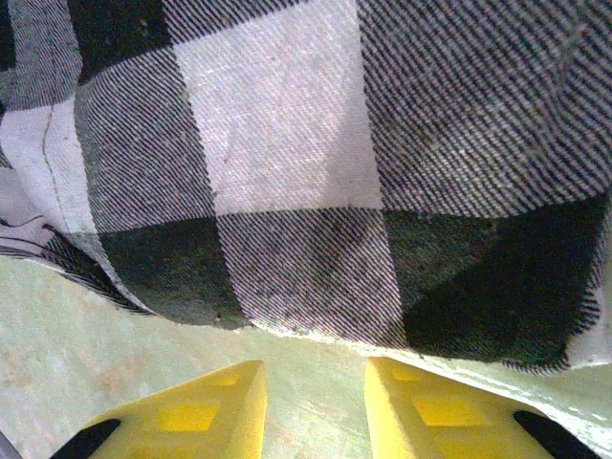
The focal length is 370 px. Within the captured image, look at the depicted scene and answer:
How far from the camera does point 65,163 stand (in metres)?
0.101

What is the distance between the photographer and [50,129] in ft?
0.336

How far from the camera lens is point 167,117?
80mm

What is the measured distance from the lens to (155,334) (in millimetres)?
186

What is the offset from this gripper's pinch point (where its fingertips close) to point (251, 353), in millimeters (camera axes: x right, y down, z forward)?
(-25, 12, 54)

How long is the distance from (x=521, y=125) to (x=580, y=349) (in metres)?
0.043

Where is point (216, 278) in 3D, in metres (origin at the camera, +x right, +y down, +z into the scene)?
(-0.022, 0.012, 0.088)

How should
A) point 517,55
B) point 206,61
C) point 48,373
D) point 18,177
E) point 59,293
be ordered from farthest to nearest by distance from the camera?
point 48,373
point 59,293
point 18,177
point 206,61
point 517,55

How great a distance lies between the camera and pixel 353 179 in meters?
0.065

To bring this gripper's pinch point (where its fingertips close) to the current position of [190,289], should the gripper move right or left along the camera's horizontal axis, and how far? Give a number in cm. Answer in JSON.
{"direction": "left", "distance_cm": 3.2}

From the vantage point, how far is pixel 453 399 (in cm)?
7.0

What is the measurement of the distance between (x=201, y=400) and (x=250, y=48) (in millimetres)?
66

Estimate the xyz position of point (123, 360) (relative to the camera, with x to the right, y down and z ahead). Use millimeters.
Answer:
(-107, 75, 213)

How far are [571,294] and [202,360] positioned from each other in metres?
0.150

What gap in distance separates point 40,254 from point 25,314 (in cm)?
25.0

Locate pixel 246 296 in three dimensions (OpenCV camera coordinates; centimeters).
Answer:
(-1.4, 1.5, 8.6)

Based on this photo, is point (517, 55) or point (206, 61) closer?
point (517, 55)

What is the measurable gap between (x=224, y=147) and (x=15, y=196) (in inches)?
3.23

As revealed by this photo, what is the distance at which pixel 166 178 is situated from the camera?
85mm

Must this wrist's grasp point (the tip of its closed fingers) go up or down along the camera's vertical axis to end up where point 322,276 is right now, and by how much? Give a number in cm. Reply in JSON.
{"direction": "up", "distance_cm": 2.7}

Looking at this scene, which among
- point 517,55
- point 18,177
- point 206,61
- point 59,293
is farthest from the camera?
point 59,293

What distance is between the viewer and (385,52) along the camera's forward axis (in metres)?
0.056

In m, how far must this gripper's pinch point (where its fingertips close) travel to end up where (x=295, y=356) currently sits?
0.042

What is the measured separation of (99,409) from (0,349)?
193mm

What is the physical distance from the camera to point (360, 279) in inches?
2.82

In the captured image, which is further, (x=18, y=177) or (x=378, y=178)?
(x=18, y=177)

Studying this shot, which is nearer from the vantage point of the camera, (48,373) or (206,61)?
(206,61)
